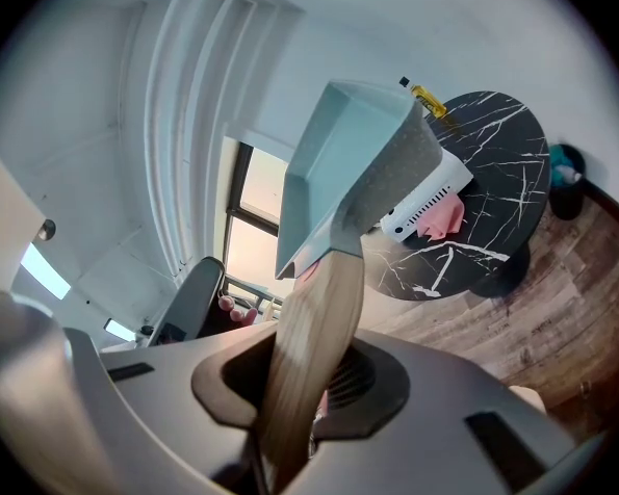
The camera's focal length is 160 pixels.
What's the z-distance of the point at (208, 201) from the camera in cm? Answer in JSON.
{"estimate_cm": 142}
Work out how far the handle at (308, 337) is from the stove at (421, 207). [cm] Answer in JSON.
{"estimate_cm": 41}
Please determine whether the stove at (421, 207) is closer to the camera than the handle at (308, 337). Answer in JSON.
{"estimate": false}
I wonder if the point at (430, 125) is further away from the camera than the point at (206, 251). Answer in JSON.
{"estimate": false}
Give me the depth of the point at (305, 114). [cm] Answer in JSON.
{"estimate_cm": 87}
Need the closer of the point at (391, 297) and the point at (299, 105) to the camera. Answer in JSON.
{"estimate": "point at (391, 297)"}
